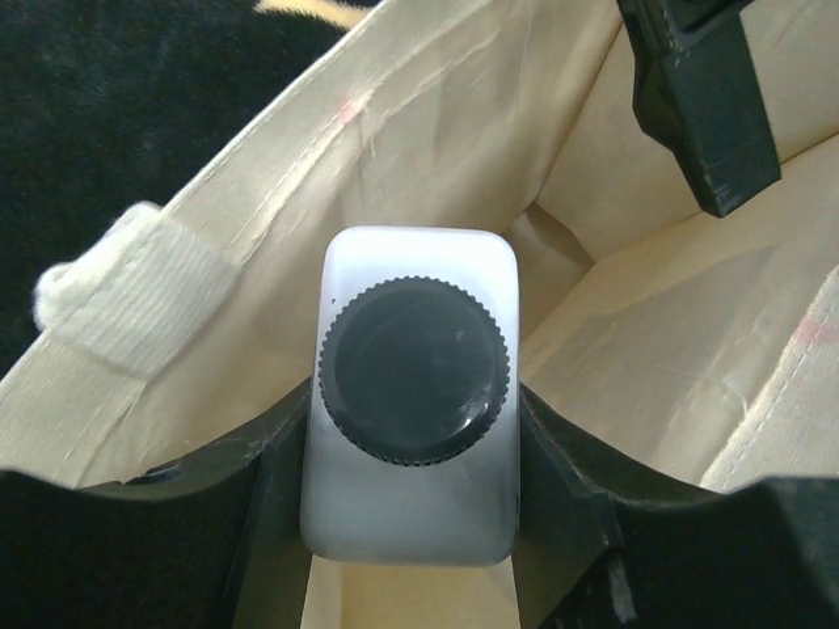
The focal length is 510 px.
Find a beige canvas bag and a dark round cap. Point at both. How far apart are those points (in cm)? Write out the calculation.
Beige canvas bag: pixel (144, 333), depth ≈ 12.3 cm
Dark round cap: pixel (414, 361), depth ≈ 9.1 cm
Gap across the image ≈ 6.7 cm
Depth gap = 12.3 - 9.1 = 3.2 cm
Total distance = √(gap across the image² + depth gap²) = √(6.7² + 3.2²) = 7.4 cm
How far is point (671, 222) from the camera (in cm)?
32.9
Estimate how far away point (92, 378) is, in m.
0.119
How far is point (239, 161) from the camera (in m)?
0.128
